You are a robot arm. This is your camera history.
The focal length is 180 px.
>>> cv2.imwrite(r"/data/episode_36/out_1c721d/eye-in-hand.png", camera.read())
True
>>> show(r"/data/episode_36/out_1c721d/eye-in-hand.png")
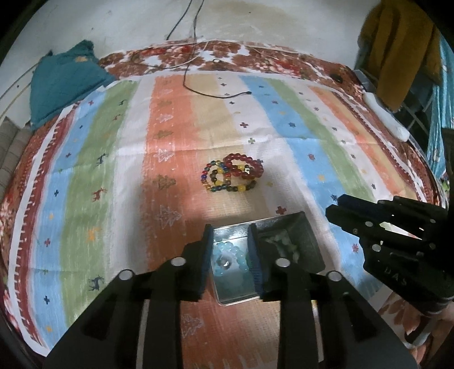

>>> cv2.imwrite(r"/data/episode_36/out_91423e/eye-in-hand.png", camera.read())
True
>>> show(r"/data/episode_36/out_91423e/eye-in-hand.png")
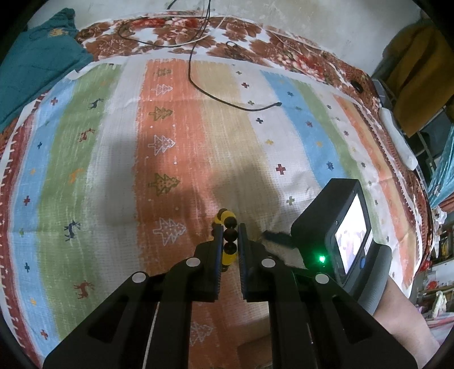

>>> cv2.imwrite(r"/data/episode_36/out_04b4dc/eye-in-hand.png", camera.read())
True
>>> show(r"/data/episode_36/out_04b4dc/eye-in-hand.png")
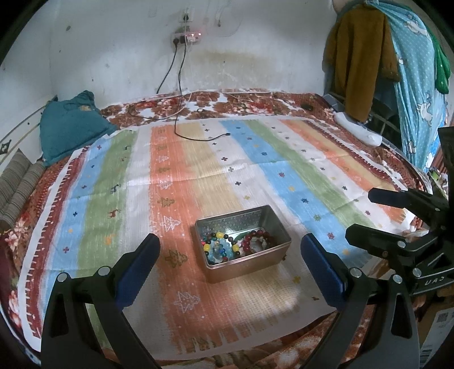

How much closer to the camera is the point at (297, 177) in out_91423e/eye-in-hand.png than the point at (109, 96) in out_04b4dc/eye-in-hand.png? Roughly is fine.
505mm

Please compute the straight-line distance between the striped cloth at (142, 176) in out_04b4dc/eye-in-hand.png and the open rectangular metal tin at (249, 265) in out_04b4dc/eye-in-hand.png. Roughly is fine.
367mm

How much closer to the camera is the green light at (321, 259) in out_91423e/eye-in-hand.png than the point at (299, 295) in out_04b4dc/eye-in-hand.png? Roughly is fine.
136mm

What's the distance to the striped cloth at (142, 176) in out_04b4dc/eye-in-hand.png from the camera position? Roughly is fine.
443mm

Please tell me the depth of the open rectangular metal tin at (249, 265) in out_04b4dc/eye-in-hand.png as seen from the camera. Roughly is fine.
251mm

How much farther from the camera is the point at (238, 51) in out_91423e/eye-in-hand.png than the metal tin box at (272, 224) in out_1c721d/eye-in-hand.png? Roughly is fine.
208mm

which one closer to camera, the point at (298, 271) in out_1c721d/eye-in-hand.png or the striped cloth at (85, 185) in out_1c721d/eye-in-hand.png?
the point at (298, 271) in out_1c721d/eye-in-hand.png

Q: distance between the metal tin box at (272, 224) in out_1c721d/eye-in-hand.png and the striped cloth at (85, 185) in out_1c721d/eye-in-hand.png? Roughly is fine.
351mm

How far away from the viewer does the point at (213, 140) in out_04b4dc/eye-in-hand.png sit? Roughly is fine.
628mm

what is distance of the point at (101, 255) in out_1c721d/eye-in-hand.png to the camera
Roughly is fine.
199mm

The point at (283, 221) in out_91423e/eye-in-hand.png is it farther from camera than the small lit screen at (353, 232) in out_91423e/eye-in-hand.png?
yes

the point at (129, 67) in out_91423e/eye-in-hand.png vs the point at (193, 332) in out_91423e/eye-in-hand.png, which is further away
the point at (129, 67) in out_91423e/eye-in-hand.png

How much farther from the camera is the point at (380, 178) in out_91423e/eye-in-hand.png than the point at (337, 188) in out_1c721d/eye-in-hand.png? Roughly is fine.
76mm

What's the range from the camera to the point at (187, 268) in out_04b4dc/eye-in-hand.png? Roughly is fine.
270mm

